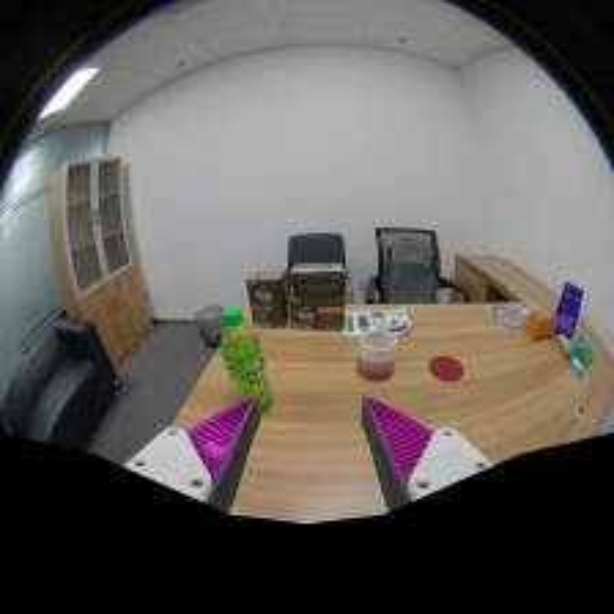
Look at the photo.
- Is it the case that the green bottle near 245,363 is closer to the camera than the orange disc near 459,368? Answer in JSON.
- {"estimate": true}
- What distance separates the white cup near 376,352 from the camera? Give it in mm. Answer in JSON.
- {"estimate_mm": 434}
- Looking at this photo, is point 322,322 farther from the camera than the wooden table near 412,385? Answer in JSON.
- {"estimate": true}
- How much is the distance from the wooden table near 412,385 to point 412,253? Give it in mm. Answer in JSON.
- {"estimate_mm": 1029}
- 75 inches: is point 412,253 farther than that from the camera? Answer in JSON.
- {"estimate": false}
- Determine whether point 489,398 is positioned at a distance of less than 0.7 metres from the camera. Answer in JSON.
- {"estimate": true}
